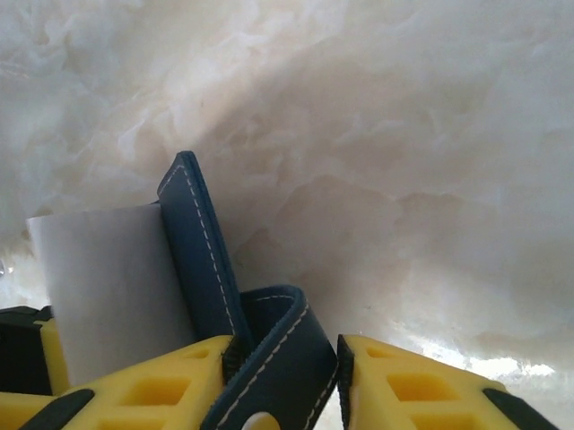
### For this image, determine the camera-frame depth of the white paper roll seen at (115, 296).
115 millimeters.

